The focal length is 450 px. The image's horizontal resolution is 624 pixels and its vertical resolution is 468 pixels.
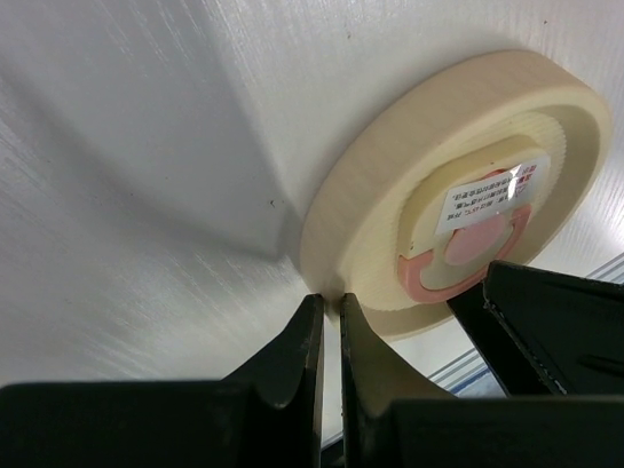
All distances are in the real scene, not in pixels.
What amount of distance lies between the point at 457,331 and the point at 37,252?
239 mm

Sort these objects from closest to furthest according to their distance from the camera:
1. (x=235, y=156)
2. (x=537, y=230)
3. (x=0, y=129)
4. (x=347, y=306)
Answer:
(x=0, y=129) < (x=235, y=156) < (x=347, y=306) < (x=537, y=230)

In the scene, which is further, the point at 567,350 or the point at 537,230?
the point at 537,230

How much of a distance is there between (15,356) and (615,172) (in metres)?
0.257

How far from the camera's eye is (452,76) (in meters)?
0.117

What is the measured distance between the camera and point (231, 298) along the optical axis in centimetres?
14.5

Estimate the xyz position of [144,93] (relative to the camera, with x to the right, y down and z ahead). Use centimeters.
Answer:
(-3.2, -2.7, 8.8)

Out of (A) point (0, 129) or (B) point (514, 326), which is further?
(B) point (514, 326)

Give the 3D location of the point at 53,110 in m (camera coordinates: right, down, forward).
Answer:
(-0.047, -0.022, 0.082)

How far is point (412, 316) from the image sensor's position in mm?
188

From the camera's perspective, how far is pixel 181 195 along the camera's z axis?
0.108 metres

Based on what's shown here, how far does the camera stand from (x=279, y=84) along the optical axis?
0.099m

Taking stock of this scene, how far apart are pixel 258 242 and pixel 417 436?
0.105m

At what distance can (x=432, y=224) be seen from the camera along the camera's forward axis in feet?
0.447

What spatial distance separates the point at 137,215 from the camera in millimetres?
107

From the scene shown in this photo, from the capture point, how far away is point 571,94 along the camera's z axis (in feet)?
0.390

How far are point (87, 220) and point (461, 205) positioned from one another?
0.102 metres

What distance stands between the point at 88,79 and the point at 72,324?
7.0 centimetres

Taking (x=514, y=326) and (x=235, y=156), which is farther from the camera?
(x=514, y=326)

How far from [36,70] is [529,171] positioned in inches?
5.18

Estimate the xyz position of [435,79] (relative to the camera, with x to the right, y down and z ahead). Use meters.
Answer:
(0.032, -0.040, 0.117)

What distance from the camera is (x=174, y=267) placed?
4.88 inches

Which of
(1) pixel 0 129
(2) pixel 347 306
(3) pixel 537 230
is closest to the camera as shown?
(1) pixel 0 129
